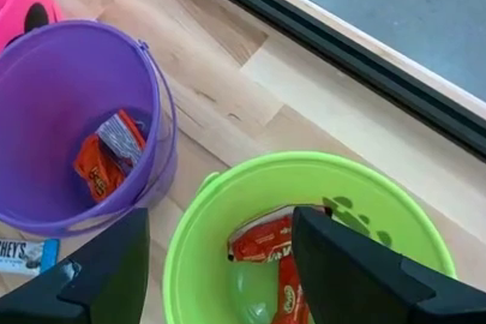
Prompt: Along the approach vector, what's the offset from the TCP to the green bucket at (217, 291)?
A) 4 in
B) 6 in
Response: B)

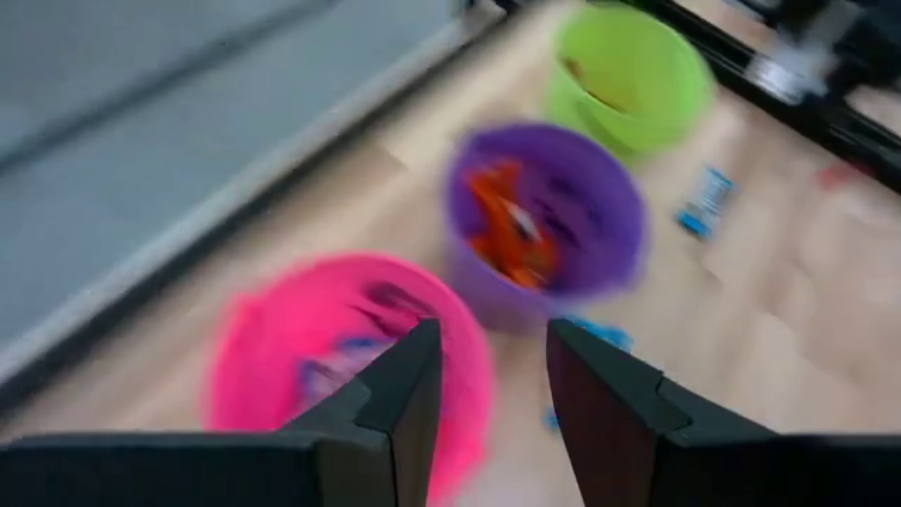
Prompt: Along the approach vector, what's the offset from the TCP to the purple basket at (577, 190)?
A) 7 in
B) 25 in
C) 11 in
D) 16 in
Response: C)

